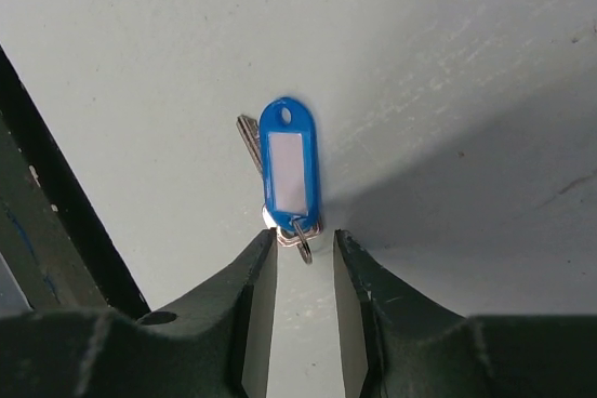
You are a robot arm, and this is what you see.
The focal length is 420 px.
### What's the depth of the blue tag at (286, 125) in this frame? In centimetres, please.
14.9 cm

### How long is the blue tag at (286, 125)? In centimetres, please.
4.5 cm

